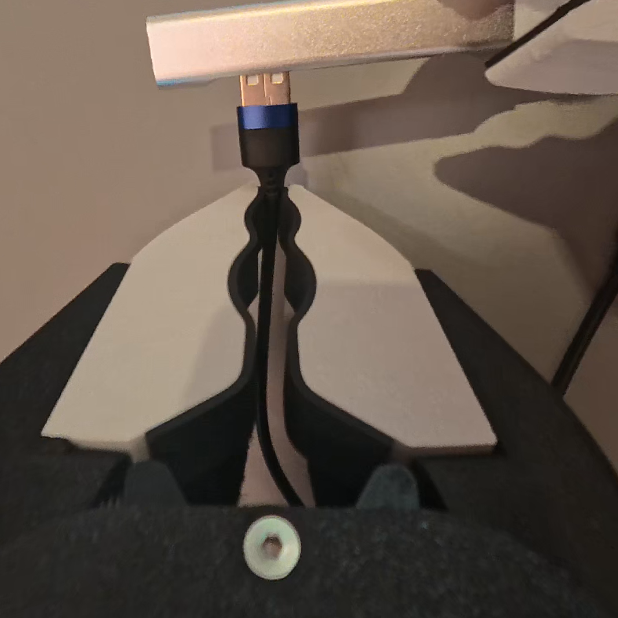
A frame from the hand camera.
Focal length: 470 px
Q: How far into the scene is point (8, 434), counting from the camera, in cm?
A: Around 6.5 centimetres.
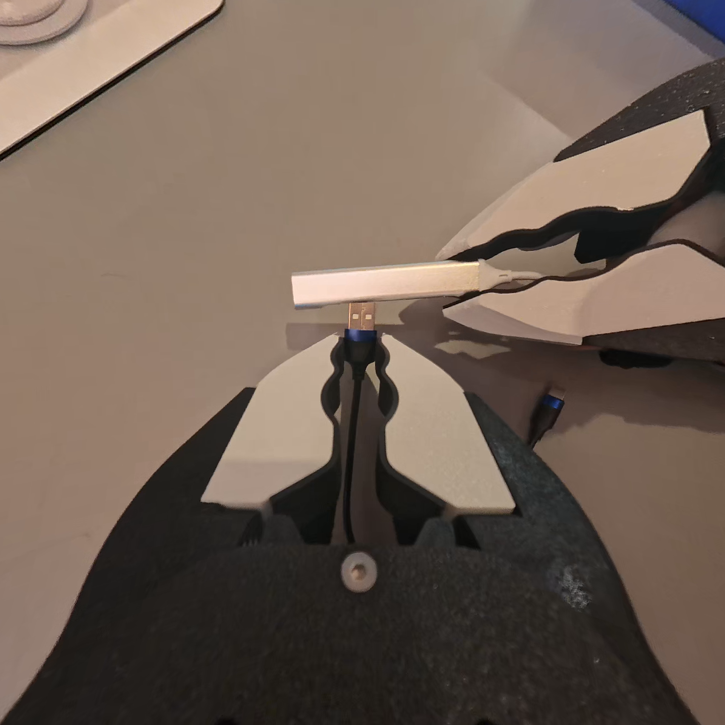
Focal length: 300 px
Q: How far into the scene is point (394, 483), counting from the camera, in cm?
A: Around 7.0 centimetres.
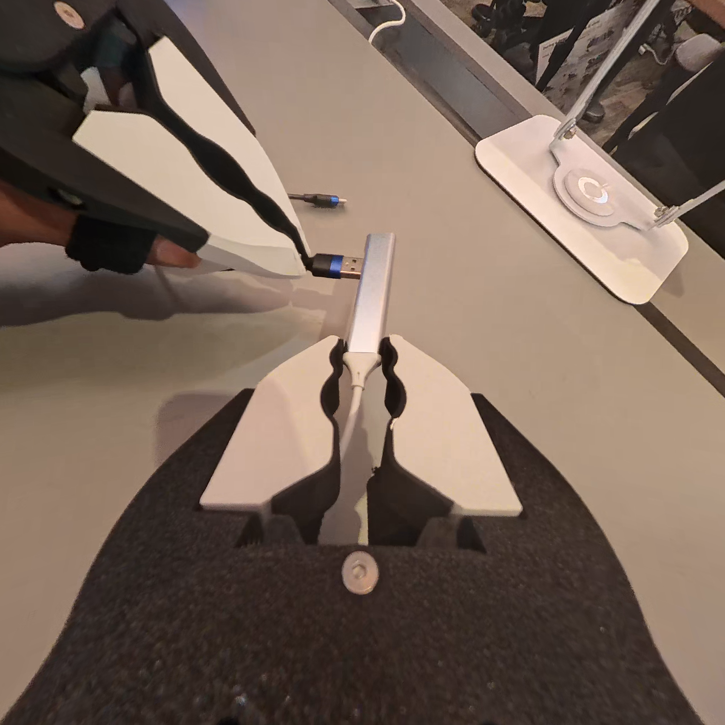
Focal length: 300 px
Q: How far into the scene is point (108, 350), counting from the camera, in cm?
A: Around 17.0 centimetres.
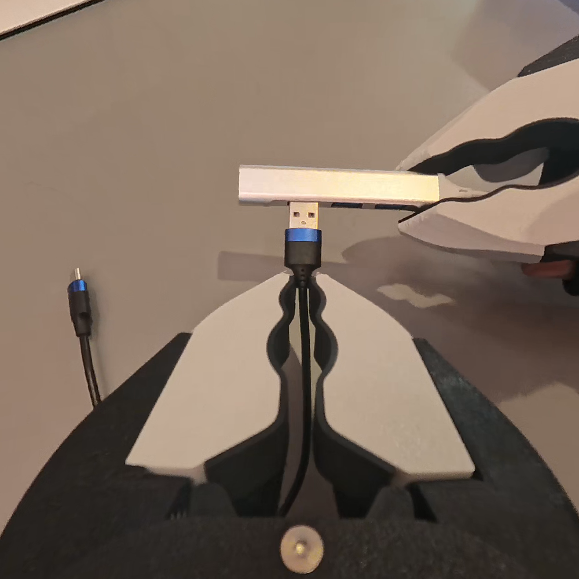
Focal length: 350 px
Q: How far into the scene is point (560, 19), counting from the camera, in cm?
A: Around 33.8 centimetres.
